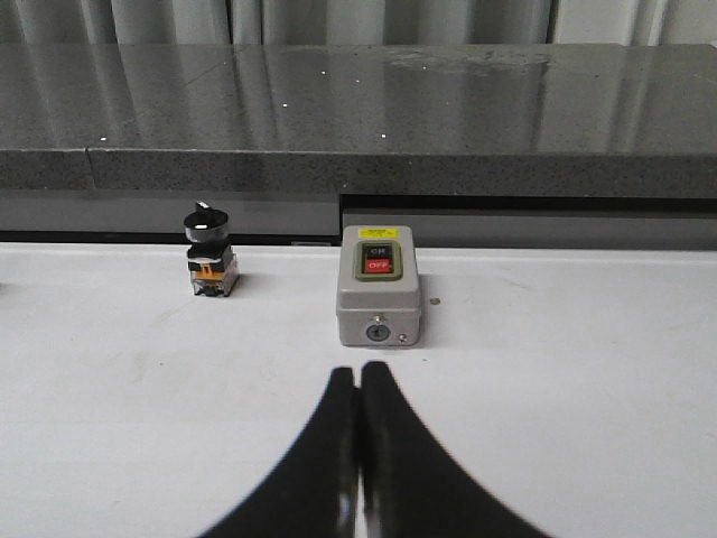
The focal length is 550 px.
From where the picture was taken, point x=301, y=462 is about 8 centimetres away.
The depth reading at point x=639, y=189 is 47 centimetres.
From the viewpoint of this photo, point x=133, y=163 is 49 centimetres away.
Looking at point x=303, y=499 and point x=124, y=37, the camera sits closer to point x=303, y=499.
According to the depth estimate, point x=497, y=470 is 30 centimetres from the camera.
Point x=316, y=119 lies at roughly 57 centimetres from the camera.
